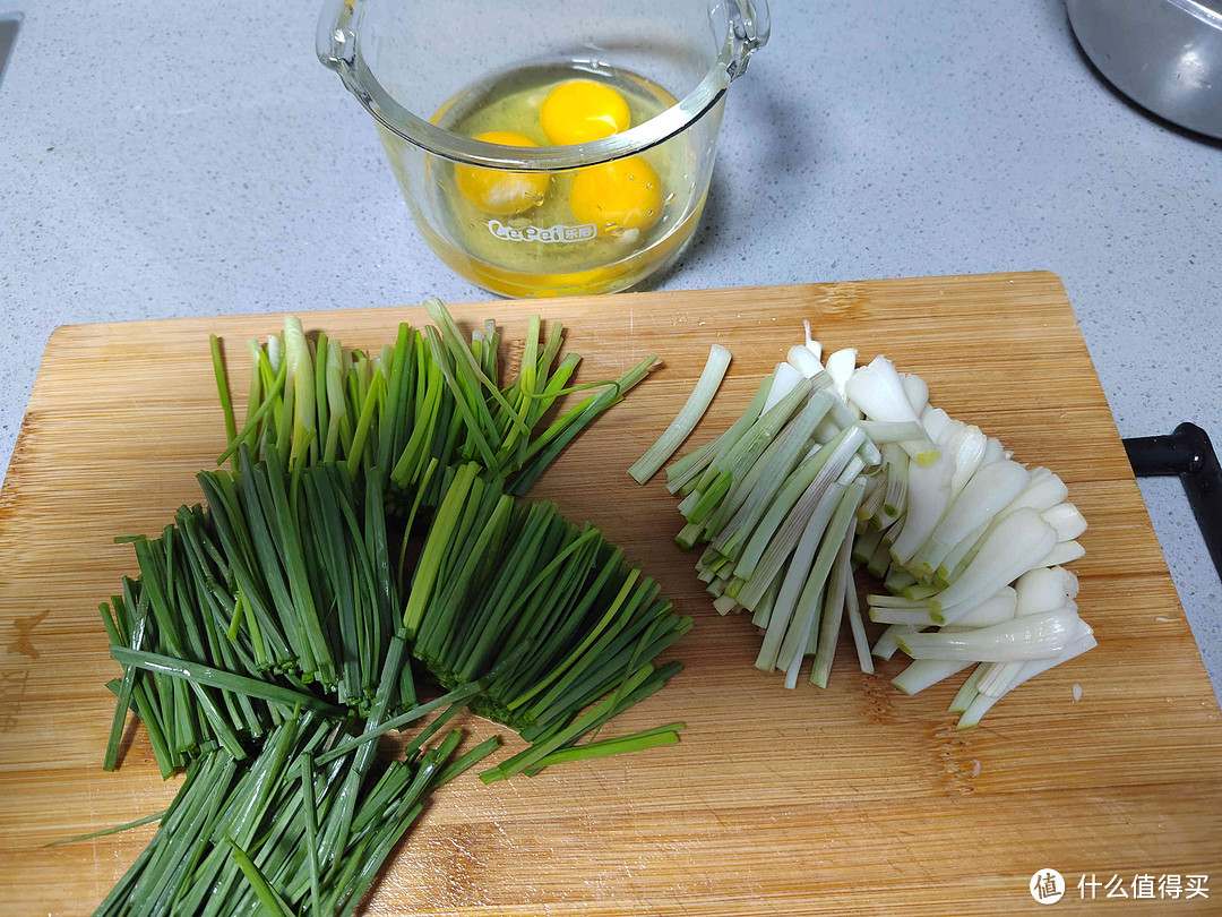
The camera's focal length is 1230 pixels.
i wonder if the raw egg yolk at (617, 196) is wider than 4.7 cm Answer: no
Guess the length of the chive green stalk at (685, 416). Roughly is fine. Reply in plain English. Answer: I'd guess 6 cm.
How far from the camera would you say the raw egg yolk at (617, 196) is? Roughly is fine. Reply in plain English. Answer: Its depth is about 48 cm.
